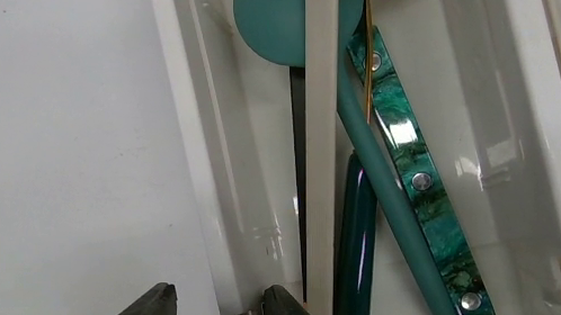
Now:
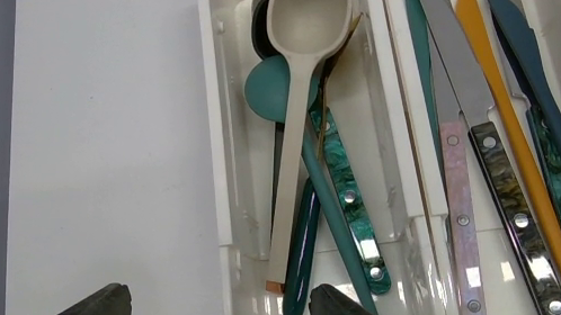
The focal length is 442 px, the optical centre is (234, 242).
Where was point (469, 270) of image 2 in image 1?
out of view
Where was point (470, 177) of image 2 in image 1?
out of view
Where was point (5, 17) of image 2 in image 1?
out of view
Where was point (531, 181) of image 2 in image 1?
out of view
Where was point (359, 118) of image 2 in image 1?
[429, 39]
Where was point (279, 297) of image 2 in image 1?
out of view
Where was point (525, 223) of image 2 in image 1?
out of view
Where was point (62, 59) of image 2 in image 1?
out of view
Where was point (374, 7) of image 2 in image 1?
out of view
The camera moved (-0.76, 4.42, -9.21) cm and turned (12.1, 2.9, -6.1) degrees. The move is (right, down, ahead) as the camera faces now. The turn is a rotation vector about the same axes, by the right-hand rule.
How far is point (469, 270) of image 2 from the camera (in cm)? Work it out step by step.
In image 1: out of view, so can't triangulate
Depth by eye ≈ 22.9 cm
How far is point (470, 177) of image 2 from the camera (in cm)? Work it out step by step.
In image 1: out of view, so can't triangulate
Depth by eye ≈ 24.3 cm
